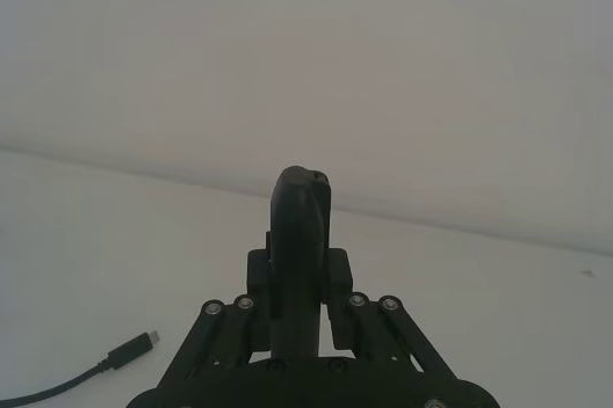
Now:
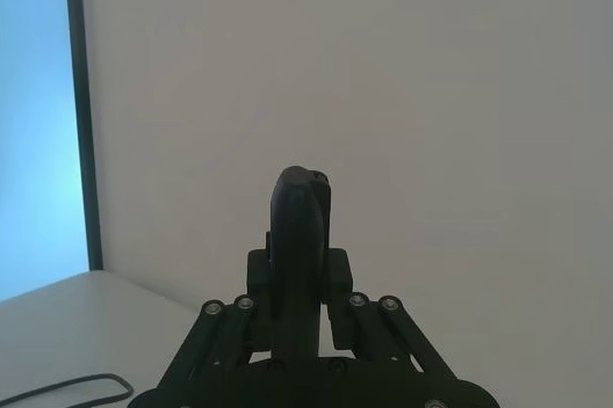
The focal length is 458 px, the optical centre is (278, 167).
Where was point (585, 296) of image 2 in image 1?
[374, 79]
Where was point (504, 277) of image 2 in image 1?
[317, 74]
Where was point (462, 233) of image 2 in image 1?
[283, 40]
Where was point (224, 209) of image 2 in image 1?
[61, 48]
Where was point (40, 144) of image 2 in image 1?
out of view
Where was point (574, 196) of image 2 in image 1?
out of view
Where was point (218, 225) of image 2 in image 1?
[57, 66]
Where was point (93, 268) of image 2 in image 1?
out of view
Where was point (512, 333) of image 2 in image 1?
[325, 119]
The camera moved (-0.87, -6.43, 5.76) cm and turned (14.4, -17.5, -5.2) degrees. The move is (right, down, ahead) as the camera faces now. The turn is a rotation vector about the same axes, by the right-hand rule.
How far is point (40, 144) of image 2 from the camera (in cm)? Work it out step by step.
Match in image 1: out of view, so can't triangulate
Depth ≈ 91.5 cm
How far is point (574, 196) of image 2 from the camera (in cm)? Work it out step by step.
Match in image 1: out of view, so can't triangulate
Depth ≈ 35.0 cm
